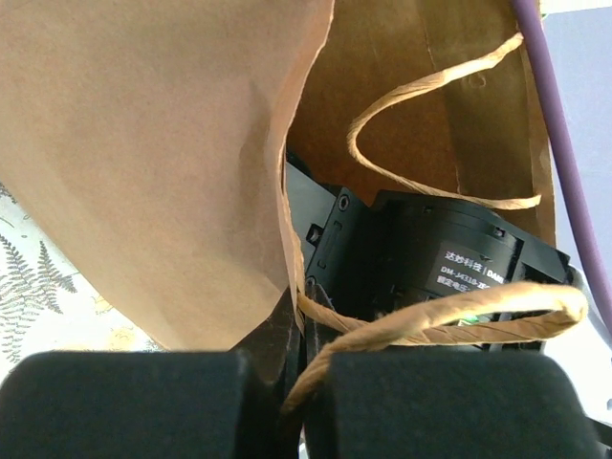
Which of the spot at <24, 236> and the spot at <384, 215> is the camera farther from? The spot at <24, 236>
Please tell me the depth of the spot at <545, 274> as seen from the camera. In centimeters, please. 16 cm
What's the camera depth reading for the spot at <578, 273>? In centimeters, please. 17 cm
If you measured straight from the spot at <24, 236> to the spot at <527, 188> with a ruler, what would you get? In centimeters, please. 33 cm
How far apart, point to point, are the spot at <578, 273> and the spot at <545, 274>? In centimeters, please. 2 cm
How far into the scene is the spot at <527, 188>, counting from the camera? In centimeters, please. 19 cm
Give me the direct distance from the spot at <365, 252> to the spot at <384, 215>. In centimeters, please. 2 cm
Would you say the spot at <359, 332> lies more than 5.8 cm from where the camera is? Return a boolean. True
